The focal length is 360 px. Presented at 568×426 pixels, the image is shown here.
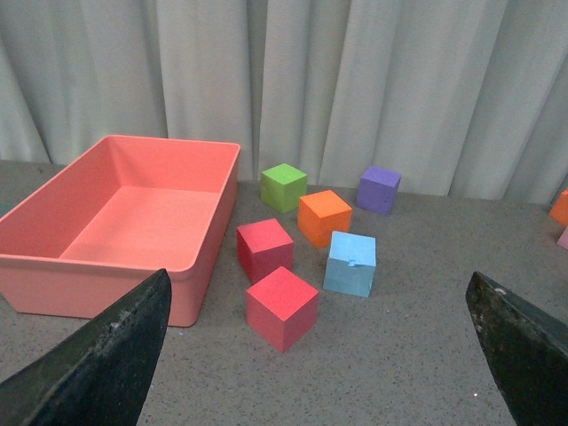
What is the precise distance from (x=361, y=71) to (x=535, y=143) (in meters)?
0.370

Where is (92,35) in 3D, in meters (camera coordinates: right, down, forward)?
(-0.320, -0.305, 0.587)

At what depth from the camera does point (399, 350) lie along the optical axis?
408mm

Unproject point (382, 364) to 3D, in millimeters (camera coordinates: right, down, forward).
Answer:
(109, 162, 391)

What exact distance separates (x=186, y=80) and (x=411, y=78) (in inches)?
15.58

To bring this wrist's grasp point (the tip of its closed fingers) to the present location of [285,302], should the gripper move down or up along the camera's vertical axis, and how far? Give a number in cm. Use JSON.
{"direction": "down", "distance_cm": 7.3}

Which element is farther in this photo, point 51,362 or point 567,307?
point 567,307

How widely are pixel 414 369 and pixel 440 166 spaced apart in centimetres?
43.2

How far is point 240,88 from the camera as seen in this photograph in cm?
63.3

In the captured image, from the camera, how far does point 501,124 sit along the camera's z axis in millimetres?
636

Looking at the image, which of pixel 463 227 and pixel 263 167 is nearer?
pixel 463 227

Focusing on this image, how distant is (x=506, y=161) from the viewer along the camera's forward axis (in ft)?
2.181

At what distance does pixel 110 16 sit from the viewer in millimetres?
578

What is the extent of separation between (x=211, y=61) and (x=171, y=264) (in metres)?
0.356

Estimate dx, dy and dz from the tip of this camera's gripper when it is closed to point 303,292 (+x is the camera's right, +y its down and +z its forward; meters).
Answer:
(0.012, 0.065, 0.297)

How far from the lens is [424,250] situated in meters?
0.570

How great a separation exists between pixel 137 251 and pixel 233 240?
0.145 meters

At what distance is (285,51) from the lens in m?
0.578

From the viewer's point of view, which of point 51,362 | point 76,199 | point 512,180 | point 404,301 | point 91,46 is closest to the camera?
point 51,362

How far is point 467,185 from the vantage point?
72.3 cm

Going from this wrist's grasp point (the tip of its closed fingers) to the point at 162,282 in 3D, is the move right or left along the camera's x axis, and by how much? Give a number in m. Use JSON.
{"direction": "left", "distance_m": 0.042}

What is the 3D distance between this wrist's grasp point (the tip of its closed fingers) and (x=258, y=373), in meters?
0.312

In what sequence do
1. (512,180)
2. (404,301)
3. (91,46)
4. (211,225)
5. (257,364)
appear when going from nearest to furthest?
(257,364) < (211,225) < (404,301) < (91,46) < (512,180)

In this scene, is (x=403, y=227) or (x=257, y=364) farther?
(x=403, y=227)

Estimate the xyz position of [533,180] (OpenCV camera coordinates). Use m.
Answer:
(0.506, -0.076, 0.710)

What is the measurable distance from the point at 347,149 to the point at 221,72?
10.59 inches

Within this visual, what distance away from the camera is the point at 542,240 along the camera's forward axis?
61.2cm
